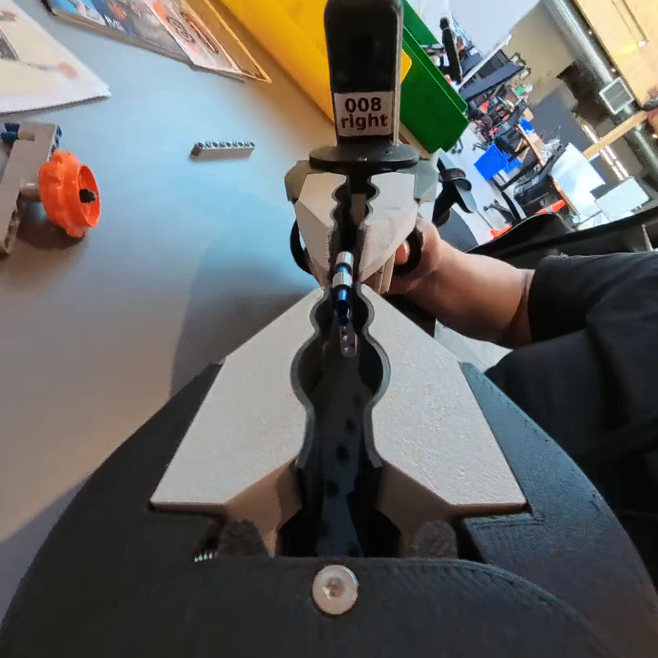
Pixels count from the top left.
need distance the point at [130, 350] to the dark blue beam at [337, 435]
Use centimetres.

Approx. 12.1 cm

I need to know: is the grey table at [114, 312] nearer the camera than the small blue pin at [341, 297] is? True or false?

False

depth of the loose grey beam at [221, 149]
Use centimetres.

Approx. 31.9 cm

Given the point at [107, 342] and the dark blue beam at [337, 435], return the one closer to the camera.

The point at [107, 342]

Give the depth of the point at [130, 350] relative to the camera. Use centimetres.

Approx. 19.5 cm

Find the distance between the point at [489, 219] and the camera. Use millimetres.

Approx. 4159 mm

